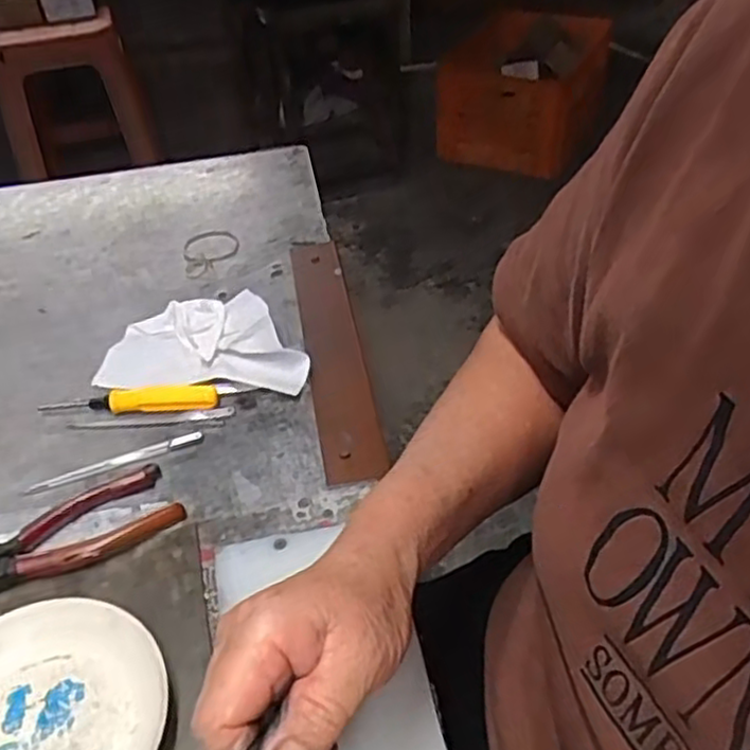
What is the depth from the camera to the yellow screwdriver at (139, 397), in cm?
49.8
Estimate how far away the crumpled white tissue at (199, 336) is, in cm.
53.6
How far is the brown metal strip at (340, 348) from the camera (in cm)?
53.8
